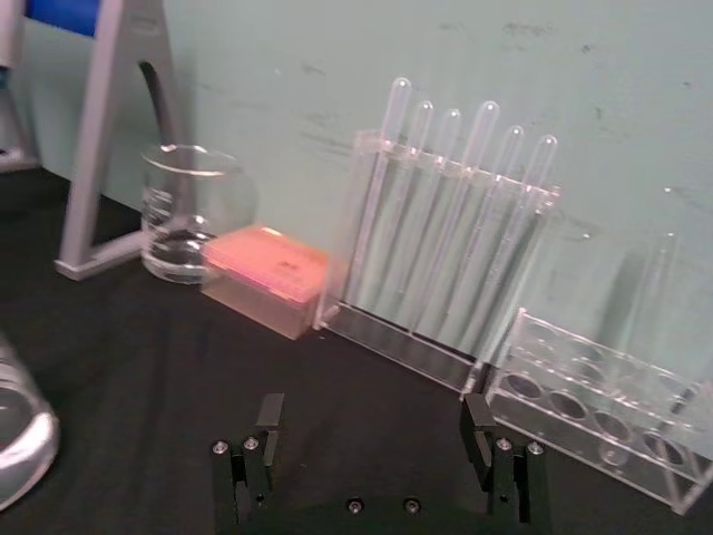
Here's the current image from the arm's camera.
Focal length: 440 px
How far is the test tube rack at column 446, row 255 located from the surface at column 309, row 289? Roughly 5.2 inches.
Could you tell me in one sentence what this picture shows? A robot gripper faces a black-covered lab bench holding clear racks with test tubes, a glass beaker and a small box with a pinkish-orange lid, all against a pale green wall.
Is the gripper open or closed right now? It's open.
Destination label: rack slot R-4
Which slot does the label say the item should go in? Slot R-4
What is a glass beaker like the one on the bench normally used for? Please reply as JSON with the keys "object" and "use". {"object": "glass beaker", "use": "holding, mixing and heating liquids"}
